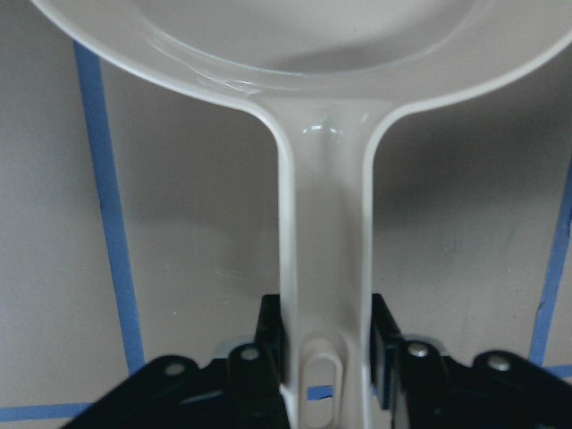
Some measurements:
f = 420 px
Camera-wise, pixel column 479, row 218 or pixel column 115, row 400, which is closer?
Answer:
pixel column 115, row 400
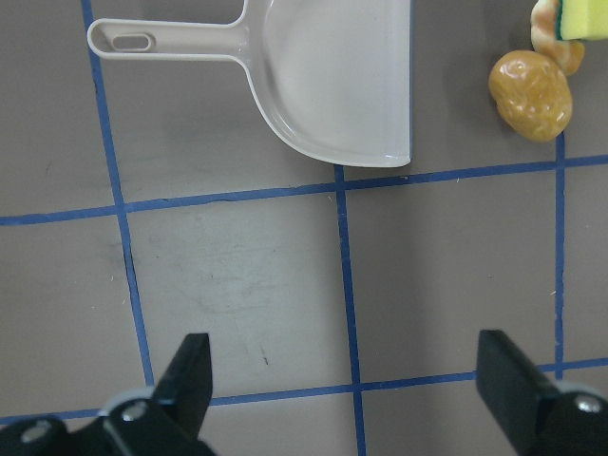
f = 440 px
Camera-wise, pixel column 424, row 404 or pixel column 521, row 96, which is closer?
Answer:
pixel column 521, row 96
